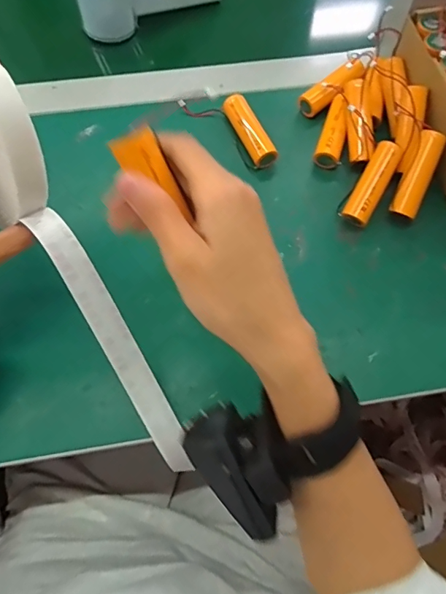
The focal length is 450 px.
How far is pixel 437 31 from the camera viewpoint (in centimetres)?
34.6

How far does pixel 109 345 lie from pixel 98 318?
1.9 cm

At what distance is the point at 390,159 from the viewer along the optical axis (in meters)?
0.352

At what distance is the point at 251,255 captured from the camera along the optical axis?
8.02 inches

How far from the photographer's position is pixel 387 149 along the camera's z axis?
13.96 inches

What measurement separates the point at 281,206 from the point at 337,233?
53mm

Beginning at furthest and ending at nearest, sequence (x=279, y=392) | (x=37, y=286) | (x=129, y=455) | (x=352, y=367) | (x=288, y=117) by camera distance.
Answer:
1. (x=129, y=455)
2. (x=288, y=117)
3. (x=37, y=286)
4. (x=352, y=367)
5. (x=279, y=392)

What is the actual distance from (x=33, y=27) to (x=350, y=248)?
94.1 centimetres

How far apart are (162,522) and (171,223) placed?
339 millimetres

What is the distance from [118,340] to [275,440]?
118mm

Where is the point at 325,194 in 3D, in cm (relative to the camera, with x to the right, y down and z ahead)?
(9.1, -9.1, 38.7)

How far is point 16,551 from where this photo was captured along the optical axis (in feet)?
1.430

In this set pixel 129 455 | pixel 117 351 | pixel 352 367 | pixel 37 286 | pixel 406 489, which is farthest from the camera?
pixel 406 489

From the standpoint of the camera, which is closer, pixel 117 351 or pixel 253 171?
pixel 117 351

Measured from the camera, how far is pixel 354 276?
1.168ft

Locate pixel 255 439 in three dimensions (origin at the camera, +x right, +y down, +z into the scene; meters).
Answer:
(0.018, 0.073, 0.243)

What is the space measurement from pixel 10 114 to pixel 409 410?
2.576 ft

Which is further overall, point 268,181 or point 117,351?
point 268,181

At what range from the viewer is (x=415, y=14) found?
0.359 m

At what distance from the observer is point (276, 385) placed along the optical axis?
22.8 centimetres

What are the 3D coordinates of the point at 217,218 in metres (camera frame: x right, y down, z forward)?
(-0.002, -0.036, 0.204)

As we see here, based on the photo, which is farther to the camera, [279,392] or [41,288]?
[41,288]

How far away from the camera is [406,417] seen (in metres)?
0.772
